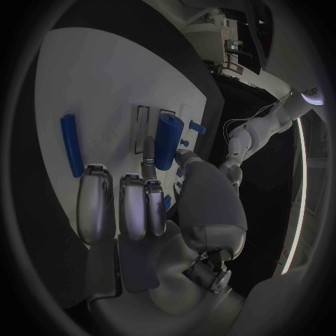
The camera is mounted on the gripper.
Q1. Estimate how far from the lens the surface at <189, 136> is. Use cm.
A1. Roughly 26.9 cm.

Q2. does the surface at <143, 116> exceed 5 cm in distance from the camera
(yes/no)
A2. Yes

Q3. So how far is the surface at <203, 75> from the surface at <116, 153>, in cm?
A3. ~29.4 cm

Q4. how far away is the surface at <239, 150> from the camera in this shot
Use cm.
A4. About 30.9 cm from the camera.

